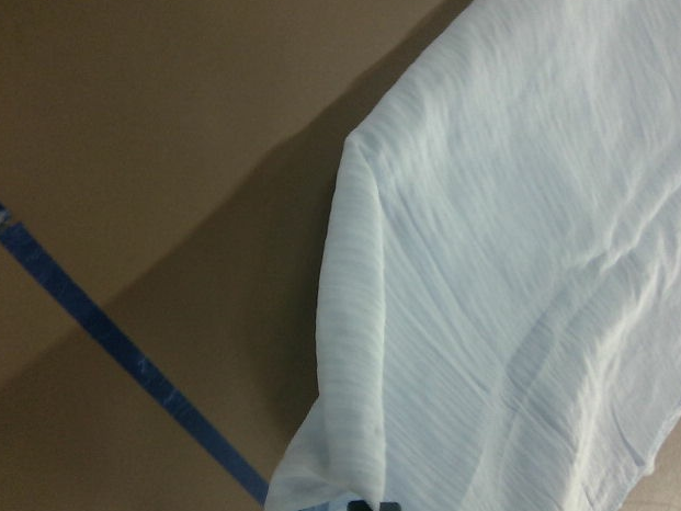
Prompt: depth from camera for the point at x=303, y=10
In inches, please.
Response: Around 8.7 inches.

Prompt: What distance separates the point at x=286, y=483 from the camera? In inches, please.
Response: Around 7.1 inches.

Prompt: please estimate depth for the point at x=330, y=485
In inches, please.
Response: Around 6.9 inches.

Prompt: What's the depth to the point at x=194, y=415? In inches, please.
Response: Around 9.0 inches.

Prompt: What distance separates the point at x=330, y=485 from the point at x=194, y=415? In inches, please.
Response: Around 3.3 inches.

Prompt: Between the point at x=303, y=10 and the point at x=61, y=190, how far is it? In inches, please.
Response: Around 4.9 inches.

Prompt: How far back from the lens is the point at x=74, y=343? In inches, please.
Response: Around 8.1 inches.

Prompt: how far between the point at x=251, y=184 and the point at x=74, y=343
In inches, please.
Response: Around 3.8 inches.

